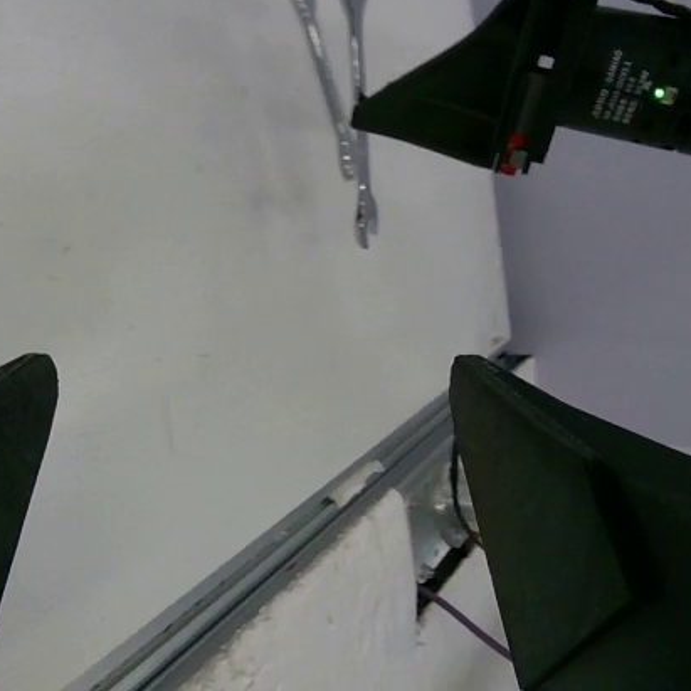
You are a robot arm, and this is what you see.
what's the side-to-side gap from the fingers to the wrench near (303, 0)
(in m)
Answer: Best guess: 0.025 meters right.
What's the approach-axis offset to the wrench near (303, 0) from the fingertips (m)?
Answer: 0.374 meters ahead.
